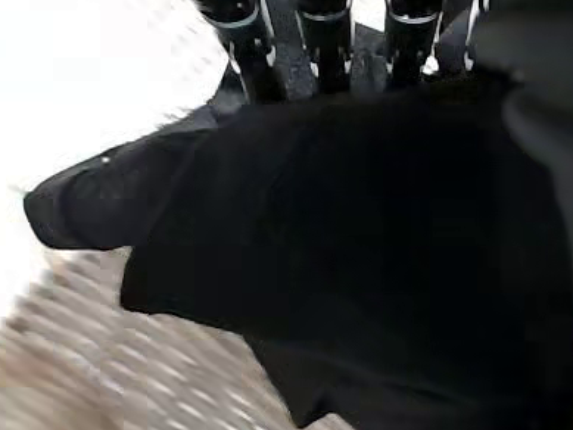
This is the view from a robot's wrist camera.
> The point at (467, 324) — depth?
10.5 cm
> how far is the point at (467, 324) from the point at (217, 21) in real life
9.7 cm
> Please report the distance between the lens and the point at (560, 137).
5.8 cm
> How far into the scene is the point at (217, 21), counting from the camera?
12.2 cm
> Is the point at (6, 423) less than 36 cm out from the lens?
yes
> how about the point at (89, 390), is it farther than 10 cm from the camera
yes
